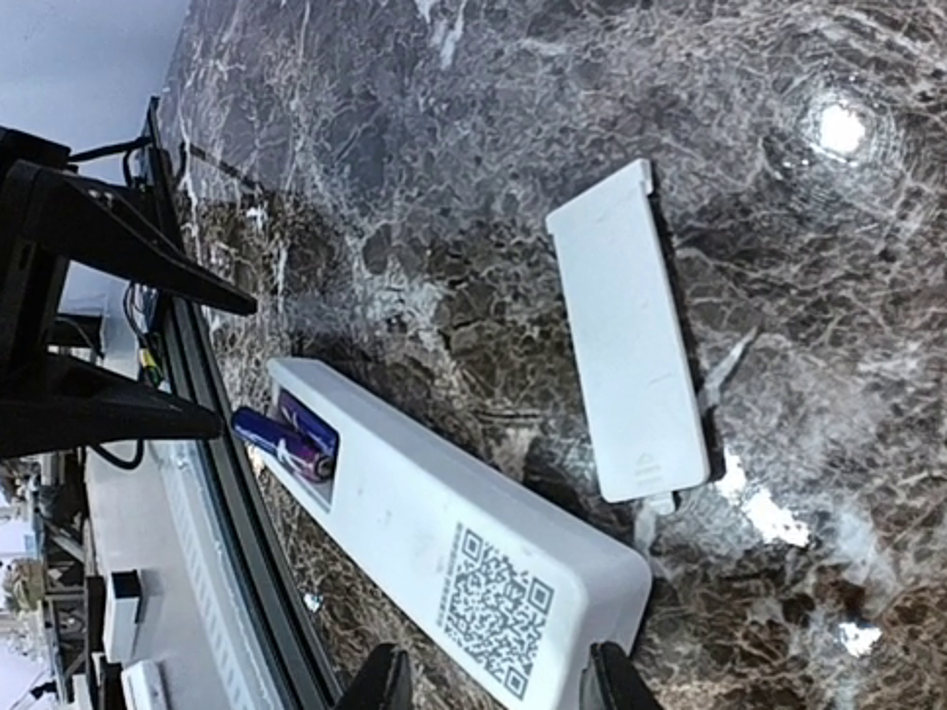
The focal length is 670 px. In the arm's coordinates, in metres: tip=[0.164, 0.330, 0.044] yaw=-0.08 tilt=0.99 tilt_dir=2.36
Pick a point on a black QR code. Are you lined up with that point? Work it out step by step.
Black QR code: at (496, 605)
Where the gripper would land if lowered vertically: (567, 649)
Gap right in the image: about -0.018 m
Gap up in the image: about 0.005 m
Image right, in the arm's axes = (cos(yaw), sin(yaw)) = (cos(-0.08), sin(-0.08)) = (0.997, -0.080)
Image up, in the arm's axes = (-sin(yaw), cos(yaw)) = (0.080, 0.997)
Move = gap right * image right + gap up * image up = -0.018 * (0.997, -0.080) + 0.005 * (0.080, 0.997) = (-0.018, 0.006) m
New position = tip + move = (0.164, 0.330) + (-0.018, 0.006) = (0.146, 0.336) m
Length of the move = sqrt((-0.018)^2 + 0.006^2) = 0.019 m
Lined up (within 0.02 m)? 0.019 < 0.02, so yes
